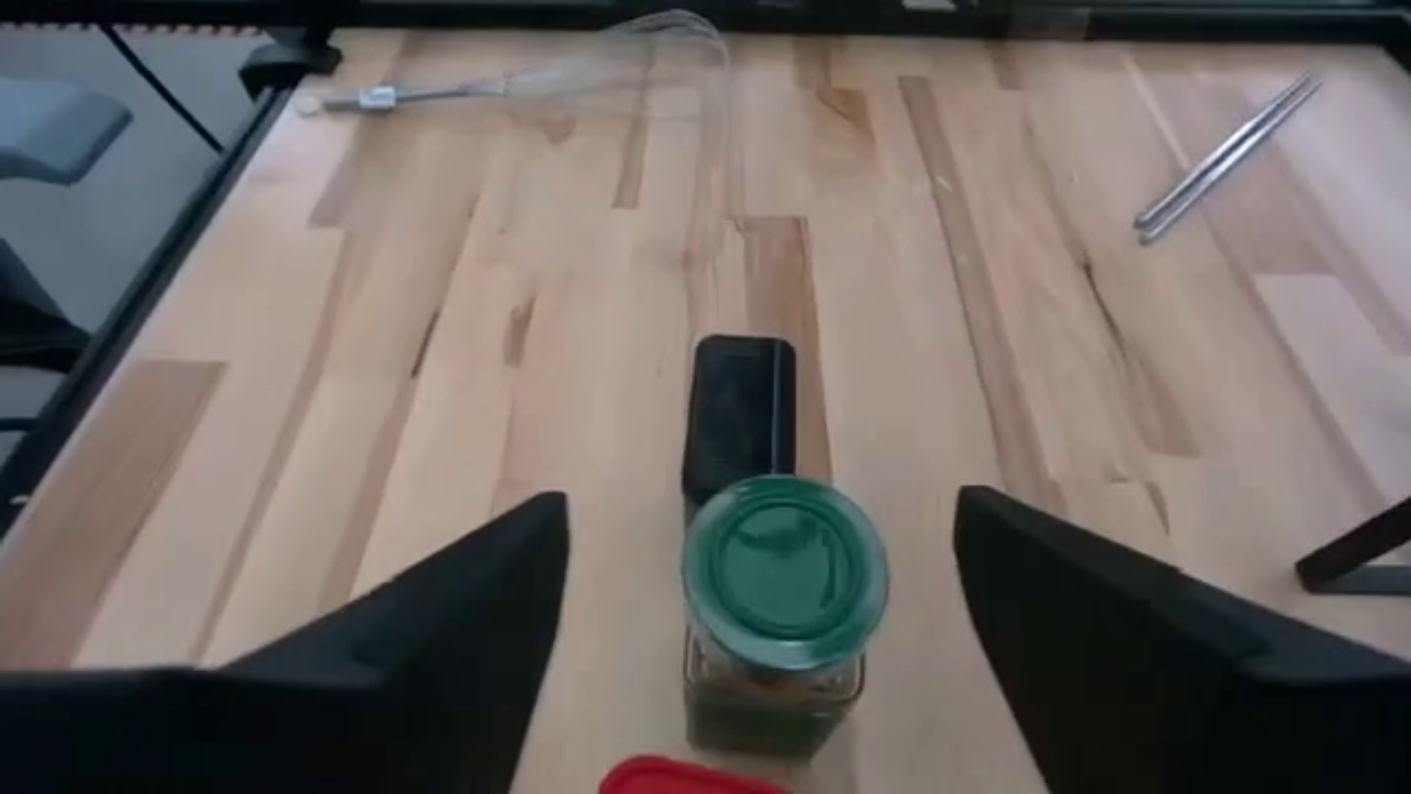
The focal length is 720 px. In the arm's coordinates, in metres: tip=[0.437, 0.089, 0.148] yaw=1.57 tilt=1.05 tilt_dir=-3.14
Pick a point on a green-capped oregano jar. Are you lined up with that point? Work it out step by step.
Green-capped oregano jar: pixel (783, 583)
Going straight down, the gripper lands at: (751, 636)
Offset right in the image: about 0.007 m
Offset up in the image: about 0.012 m
Image right, in the arm's axes = (cos(yaw), sin(yaw)) = (cos(1.57), sin(1.57)) = (0.001, 1.000)
Image up, in the arm's axes = (-sin(yaw), cos(yaw)) = (-1.000, 0.001)
Move = offset right * image right + offset up * image up = 0.007 * (0.001, 1.000) + 0.012 * (-1.000, 0.001) = (-0.012, 0.007) m
Target = tip + move = (0.437, 0.089) + (-0.012, 0.007) = (0.425, 0.096) m
Distance to move = sqrt((-0.012)^2 + 0.007^2) = 0.014 m
Lined up (within 0.02 m)? 0.014 < 0.02, so yes
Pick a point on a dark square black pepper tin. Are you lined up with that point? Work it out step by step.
Dark square black pepper tin: pixel (739, 413)
Going straight down, the gripper lands at: (751, 636)
Offset right in the image: about 0.001 m
Offset up in the image: about 0.074 m
Image right, in the arm's axes = (cos(yaw), sin(yaw)) = (cos(1.57), sin(1.57)) = (0.001, 1.000)
Image up, in the arm's axes = (-sin(yaw), cos(yaw)) = (-1.000, 0.001)
Move = offset right * image right + offset up * image up = 0.001 * (0.001, 1.000) + 0.074 * (-1.000, 0.001) = (-0.074, 0.001) m
Target = tip + move = (0.437, 0.089) + (-0.074, 0.001) = (0.363, 0.090) m
Distance to move = sqrt((-0.074)^2 + 0.001^2) = 0.074 m
Lined up (within 0.02 m)? 0.074 >= 0.02, so no
